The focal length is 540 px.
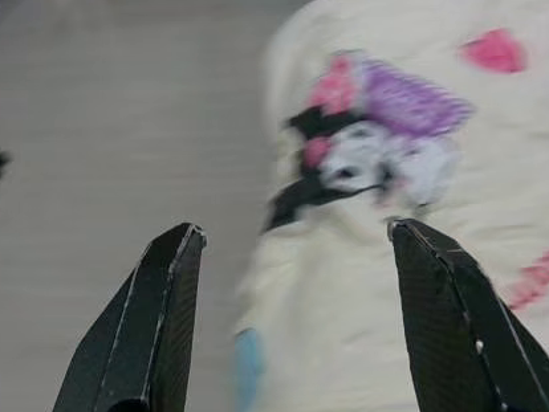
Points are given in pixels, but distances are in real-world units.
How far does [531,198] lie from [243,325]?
301 millimetres

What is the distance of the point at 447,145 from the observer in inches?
21.44

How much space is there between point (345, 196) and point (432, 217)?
85 mm

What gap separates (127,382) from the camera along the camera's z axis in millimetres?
69

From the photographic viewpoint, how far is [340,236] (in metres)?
0.518

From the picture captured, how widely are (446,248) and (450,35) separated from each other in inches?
23.74

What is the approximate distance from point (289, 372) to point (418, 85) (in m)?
0.333

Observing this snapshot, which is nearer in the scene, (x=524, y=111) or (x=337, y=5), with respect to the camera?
(x=524, y=111)

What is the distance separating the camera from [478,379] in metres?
0.074

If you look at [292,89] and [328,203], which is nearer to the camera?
[328,203]

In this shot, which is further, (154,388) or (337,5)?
(337,5)

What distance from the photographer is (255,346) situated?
51.8 centimetres

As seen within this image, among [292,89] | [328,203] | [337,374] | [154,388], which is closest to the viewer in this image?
[154,388]

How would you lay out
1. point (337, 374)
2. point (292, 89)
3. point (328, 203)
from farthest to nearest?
point (292, 89) > point (328, 203) > point (337, 374)

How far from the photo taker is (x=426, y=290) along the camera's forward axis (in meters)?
0.095

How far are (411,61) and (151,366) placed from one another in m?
0.598

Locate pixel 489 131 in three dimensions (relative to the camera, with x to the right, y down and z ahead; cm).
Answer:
(21.8, -7.5, 55.0)

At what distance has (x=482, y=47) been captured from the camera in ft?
2.028

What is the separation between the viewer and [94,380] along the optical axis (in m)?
0.069

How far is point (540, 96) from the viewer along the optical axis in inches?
22.59

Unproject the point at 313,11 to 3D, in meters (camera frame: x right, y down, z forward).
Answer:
(0.054, -0.265, 0.729)

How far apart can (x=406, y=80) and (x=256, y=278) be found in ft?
0.894

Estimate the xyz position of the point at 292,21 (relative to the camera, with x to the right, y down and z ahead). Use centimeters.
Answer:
(2.6, -25.9, 75.5)
